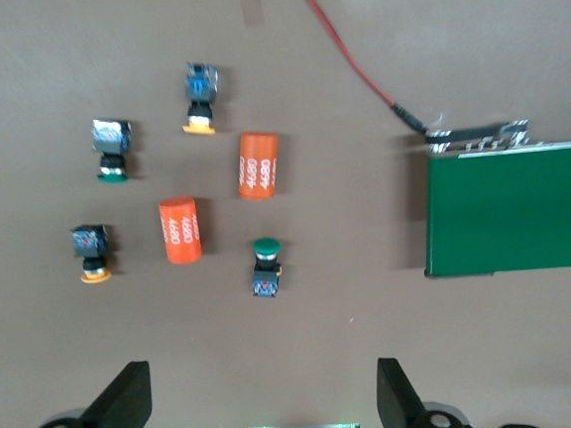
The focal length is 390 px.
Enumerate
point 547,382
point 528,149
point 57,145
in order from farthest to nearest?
point 547,382, point 57,145, point 528,149

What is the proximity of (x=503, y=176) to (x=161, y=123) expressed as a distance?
0.418 meters

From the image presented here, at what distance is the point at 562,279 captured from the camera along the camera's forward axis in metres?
0.538

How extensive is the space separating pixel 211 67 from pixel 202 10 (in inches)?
2.62

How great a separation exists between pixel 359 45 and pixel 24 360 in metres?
0.708

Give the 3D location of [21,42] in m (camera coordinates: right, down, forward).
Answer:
(-0.322, -0.209, 0.474)

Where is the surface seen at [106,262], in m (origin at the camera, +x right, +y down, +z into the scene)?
(-0.264, 0.071, 0.566)

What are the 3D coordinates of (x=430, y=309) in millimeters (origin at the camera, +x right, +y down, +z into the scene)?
(216, 143, 564)

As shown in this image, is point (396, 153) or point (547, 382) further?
point (547, 382)

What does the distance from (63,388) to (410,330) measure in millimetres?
589

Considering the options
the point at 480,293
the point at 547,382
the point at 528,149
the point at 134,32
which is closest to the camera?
the point at 528,149

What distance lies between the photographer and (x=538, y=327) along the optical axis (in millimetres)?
565

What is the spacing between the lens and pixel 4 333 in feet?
2.025

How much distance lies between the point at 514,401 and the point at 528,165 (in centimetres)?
42.3

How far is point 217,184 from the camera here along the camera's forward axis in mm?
522

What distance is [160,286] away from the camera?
57.7cm

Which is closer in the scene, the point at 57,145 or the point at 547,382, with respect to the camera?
the point at 57,145

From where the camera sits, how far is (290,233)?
0.538 m

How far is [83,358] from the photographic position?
62.7cm

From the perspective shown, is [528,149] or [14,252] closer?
[528,149]

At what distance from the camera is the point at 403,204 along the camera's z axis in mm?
514

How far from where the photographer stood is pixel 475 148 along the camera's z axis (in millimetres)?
430

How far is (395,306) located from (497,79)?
1.086 ft
